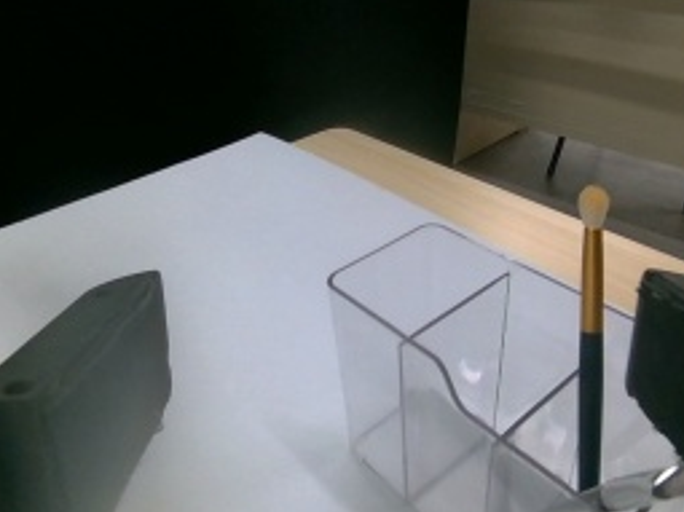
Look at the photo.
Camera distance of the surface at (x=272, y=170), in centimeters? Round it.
54 cm
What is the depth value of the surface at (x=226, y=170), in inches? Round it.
22 in
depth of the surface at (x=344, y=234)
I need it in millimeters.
439 mm
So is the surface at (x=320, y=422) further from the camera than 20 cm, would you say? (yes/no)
Yes
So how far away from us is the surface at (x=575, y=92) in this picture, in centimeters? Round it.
146 cm
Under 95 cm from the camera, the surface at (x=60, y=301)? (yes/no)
Yes
